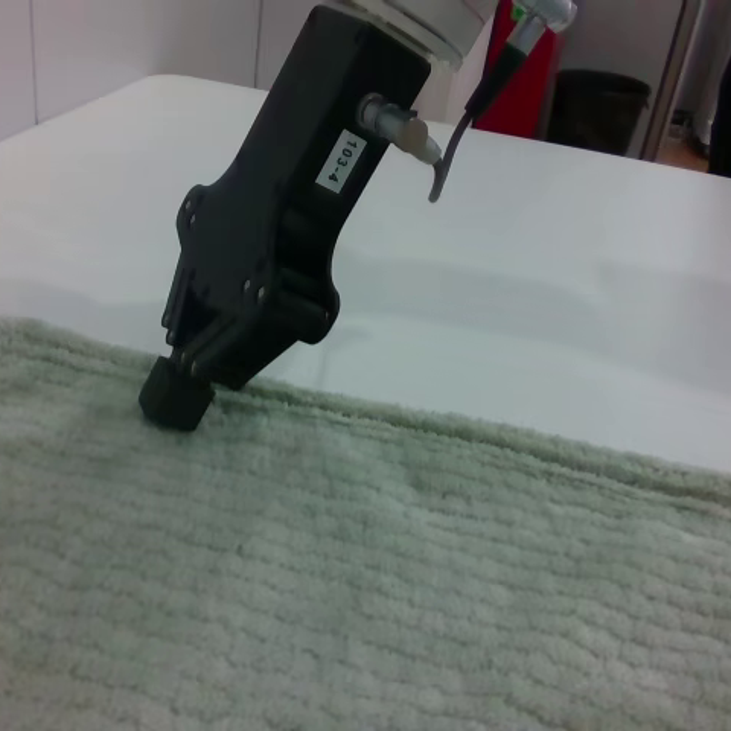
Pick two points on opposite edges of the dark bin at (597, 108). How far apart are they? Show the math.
Physical size ≈ 23.9 cm
Edges: (551, 101), (639, 118)
Apparent size = √((639 − 551)² + (118 − 101)²) = 90 px
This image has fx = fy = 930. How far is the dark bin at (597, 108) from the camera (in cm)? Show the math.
Depth = focal length × physical size ÷ apparent size = 930 × 23.9 ÷ 90 = 247.0 cm
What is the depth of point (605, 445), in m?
0.34
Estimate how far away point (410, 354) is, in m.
0.38
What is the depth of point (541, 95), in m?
2.59
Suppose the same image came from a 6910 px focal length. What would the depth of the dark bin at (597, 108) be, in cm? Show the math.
Depth = focal length × physical size ÷ apparent size = 6910 × 23.9 ÷ 90 = 1835.0 cm
